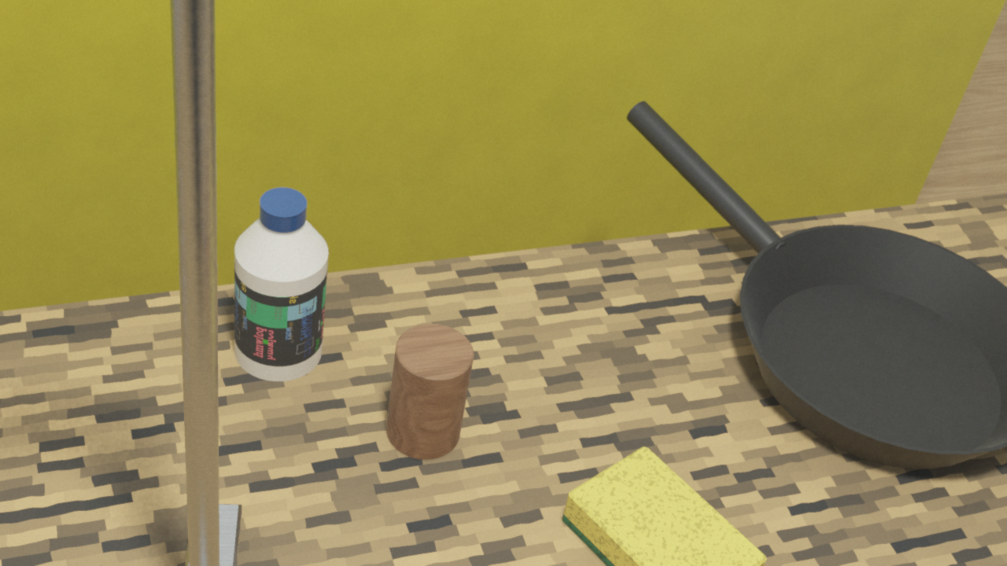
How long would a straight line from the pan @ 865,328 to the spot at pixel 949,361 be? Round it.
0.07 m
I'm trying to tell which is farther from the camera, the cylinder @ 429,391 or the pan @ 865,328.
the pan
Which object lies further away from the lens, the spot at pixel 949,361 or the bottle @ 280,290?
the spot at pixel 949,361
